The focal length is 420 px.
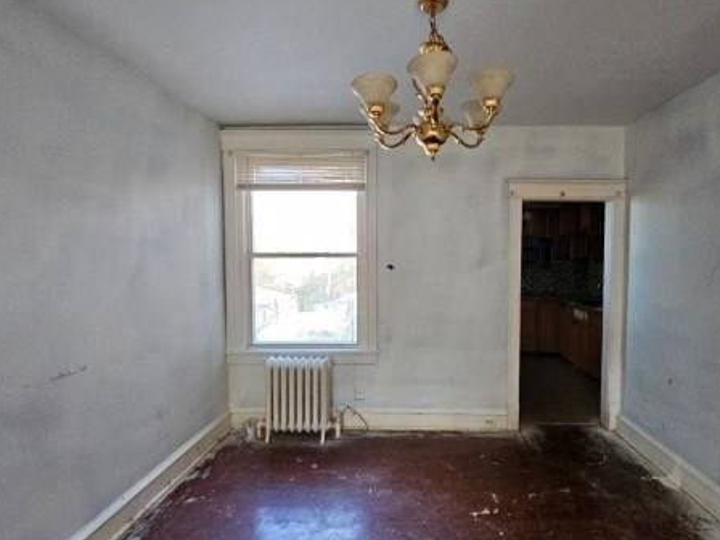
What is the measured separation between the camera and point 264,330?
3897 mm

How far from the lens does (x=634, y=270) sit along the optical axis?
3229 millimetres

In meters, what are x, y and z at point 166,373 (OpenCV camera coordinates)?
(-1.27, 0.70, 2.94)

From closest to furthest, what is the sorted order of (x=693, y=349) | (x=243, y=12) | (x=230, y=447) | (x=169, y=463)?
(x=243, y=12), (x=693, y=349), (x=169, y=463), (x=230, y=447)

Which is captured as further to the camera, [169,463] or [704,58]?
[169,463]

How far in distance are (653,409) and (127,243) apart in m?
3.73

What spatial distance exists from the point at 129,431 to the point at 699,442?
345cm

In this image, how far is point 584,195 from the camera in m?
3.43

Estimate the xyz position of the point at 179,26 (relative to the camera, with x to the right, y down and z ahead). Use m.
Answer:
(-0.85, -1.16, 2.17)

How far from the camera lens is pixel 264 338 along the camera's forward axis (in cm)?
389

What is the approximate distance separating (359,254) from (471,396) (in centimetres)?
159

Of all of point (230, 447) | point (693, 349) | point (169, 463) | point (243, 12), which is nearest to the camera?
point (243, 12)

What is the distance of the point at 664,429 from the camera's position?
2.72 m

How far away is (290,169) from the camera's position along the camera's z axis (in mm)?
3780

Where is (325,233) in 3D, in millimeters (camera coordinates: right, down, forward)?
(-277, -310, 3764)

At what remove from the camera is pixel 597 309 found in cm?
491

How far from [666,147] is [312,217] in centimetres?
279

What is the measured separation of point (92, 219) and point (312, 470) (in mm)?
2097

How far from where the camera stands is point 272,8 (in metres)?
1.96

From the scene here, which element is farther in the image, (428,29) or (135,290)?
(135,290)

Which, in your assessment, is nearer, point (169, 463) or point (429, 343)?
point (169, 463)

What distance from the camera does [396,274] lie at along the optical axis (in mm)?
3651

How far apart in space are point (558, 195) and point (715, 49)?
1.52 metres
